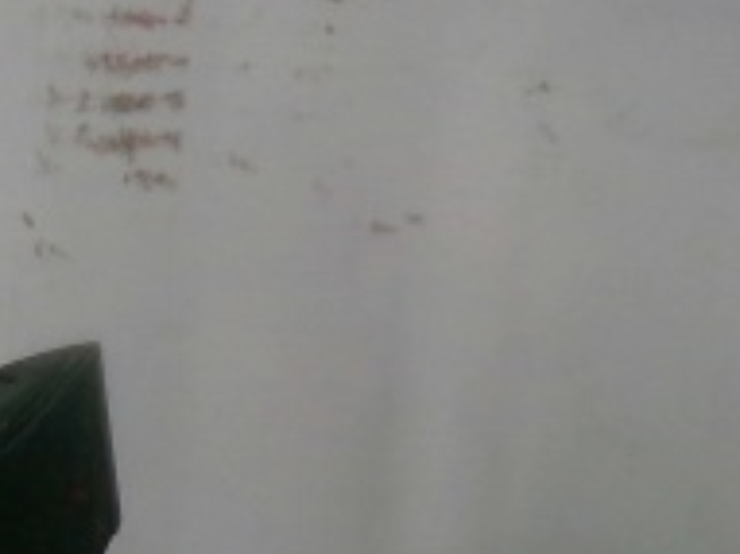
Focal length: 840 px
[request] For pixel (184, 149) and pixel (9, 455), whose distance to the camera is larger?
[reply] Pixel (184, 149).
[request] From this vantage point, how far off is pixel (730, 102)? [metres]
[reply] I'd estimate 0.245 metres.
[request] Along the viewing direction, how far away is pixel (393, 404)? [metres]
[reply] Somewhere near 0.251 metres.
[request] Would you say pixel (184, 443) sits under 0.1 metres away from the camera? Answer yes or no.
[reply] No
[request] How far off is pixel (222, 412) from whoever took this picture? [metres]
[reply] 0.251 metres.
[request] Distance of pixel (373, 265) from the lens? [metres]
[reply] 0.248 metres.
[request] Please give distance of pixel (730, 102) from pixel (184, 149). [metres]
[reply] About 0.159 metres apart.
